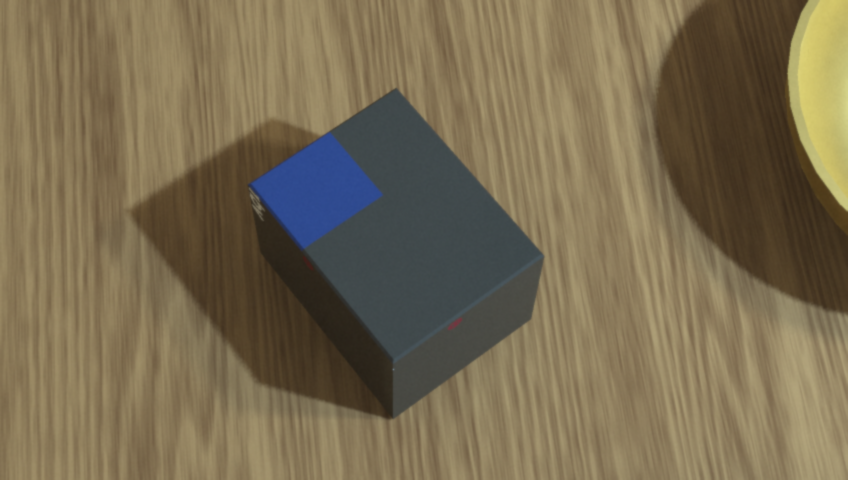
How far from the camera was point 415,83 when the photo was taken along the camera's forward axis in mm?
509

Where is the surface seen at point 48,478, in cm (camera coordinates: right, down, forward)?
(-11.1, 7.0, 44.9)

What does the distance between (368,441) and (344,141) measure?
0.295ft

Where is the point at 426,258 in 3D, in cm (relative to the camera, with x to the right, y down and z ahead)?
(0.1, 0.5, 42.8)

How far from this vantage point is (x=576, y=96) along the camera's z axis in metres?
0.508

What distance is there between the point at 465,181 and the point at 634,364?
0.081 meters

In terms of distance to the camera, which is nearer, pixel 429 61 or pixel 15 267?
pixel 15 267

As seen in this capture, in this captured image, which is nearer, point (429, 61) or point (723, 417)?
point (723, 417)

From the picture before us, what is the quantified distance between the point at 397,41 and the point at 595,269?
0.105 metres

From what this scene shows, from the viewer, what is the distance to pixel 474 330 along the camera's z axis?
44.1 centimetres

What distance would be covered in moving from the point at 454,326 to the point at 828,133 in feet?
0.492

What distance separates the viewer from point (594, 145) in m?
0.500

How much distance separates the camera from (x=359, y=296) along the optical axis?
0.423m

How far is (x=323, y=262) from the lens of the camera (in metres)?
0.427

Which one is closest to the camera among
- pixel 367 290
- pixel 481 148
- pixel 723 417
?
pixel 367 290

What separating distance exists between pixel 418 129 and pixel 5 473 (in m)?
0.158

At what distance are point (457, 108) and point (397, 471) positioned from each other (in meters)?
0.126

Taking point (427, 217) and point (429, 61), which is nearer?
point (427, 217)

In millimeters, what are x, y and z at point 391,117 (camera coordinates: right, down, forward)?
(-10, -36, 447)

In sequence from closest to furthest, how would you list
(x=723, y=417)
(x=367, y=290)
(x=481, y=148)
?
(x=367, y=290), (x=723, y=417), (x=481, y=148)

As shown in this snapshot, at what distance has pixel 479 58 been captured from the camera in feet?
1.685

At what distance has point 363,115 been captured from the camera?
447 mm

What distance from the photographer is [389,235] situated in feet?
1.414
